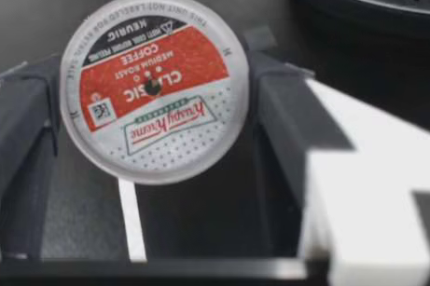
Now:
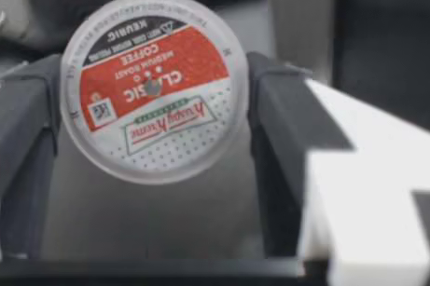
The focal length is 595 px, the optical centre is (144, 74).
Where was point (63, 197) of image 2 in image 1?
[49, 4]
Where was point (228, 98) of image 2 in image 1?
moved
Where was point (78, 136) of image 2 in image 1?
moved
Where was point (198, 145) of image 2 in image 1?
moved
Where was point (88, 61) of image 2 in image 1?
moved
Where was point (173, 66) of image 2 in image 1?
moved
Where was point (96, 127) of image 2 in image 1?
moved
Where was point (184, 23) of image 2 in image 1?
moved
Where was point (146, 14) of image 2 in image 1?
moved
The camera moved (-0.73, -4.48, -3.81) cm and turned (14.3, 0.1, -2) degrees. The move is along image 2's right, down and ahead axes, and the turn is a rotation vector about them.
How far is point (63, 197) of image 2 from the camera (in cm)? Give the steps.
In image 1: (49, 4)
Lens distortion: small
Corrected for the turn = (49, 4) rotated by (-14.3, -0.1, 2) degrees = (48, 150)
Shift in y = 150 - 197 = -47 px
Pixels from centre = 150 - 74 = 76 px
Depth = (focal length × move down - pixels from centre × move ahead) / shift = (595 × (-4.48) - 76 × (-3.81)) / (-47) = (-2665.6 - (-289.56)) / (-47) = -2376.04 / (-47) = 50.6 cm
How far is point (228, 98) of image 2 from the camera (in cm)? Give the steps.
In image 1: it moved, so can't triangulate
Depth ≈ 11.9 cm
